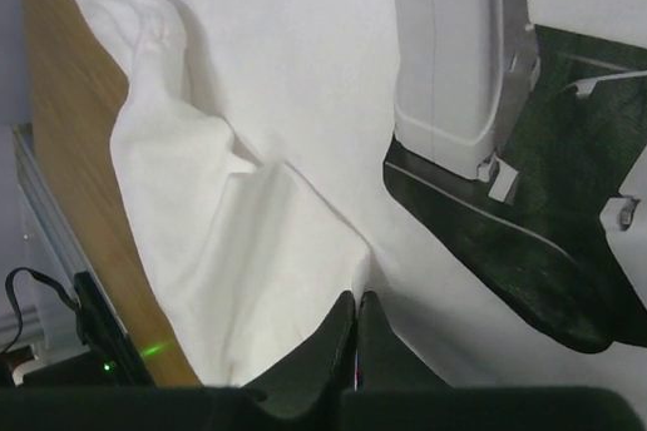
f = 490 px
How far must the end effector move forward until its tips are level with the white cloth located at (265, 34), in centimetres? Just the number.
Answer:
7.8
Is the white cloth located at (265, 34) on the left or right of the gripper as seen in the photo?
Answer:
left
